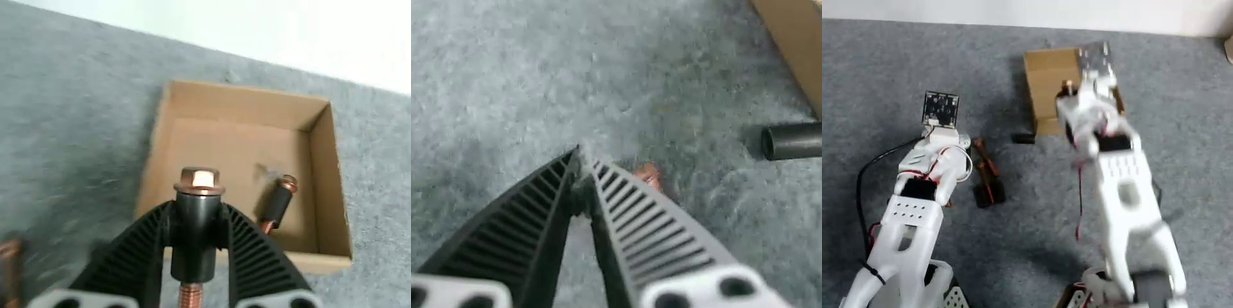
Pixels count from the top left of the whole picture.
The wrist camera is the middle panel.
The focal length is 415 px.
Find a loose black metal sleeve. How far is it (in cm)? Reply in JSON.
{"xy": [804, 140], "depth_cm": 20.5}
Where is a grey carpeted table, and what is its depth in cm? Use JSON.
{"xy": [446, 61], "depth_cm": 25.5}
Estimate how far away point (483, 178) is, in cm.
21.6
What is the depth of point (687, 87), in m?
0.239
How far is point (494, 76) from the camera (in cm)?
24.8
